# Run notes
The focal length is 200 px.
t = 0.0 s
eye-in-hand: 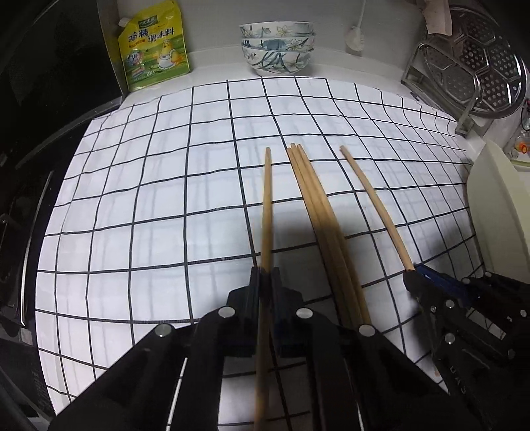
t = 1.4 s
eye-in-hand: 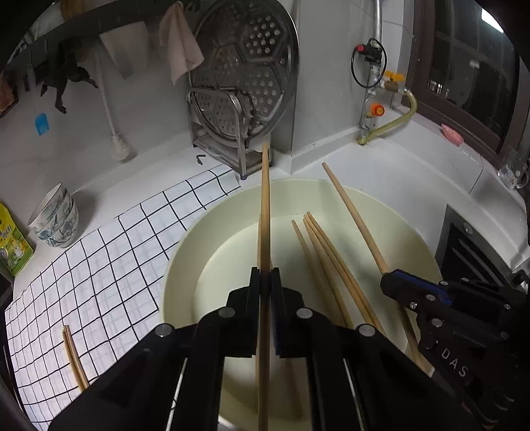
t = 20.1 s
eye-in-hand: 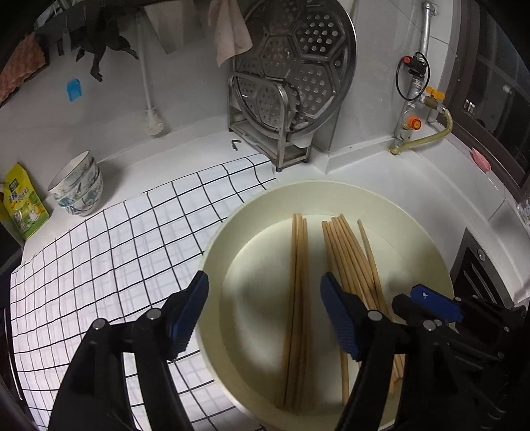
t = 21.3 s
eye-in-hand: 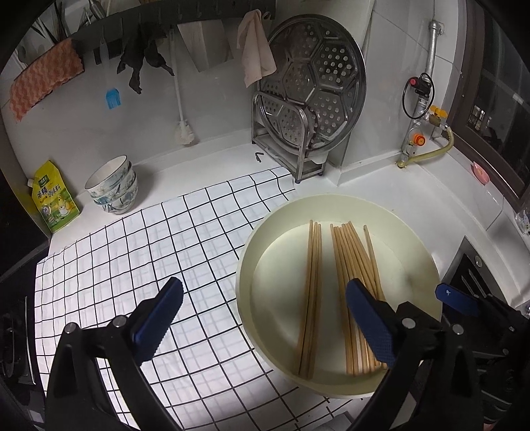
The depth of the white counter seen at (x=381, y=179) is 19 inches.
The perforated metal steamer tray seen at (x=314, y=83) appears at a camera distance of 12 inches.
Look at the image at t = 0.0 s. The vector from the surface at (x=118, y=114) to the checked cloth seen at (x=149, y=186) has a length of 7 inches.
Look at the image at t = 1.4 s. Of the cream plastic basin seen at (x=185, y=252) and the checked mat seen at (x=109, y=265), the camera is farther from the checked mat.
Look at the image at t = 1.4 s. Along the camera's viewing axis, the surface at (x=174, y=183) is 15 inches out.
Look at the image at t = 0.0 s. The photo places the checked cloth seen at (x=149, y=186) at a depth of 6 inches.
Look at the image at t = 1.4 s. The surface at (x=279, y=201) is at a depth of 11 inches.
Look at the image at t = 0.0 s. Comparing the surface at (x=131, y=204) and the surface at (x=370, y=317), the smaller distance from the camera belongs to the surface at (x=370, y=317).
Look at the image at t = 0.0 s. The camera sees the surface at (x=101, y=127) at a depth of 8 inches.
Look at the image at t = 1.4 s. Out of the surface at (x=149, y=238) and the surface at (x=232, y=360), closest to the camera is the surface at (x=232, y=360).
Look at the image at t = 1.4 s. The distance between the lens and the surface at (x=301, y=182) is 10 inches.
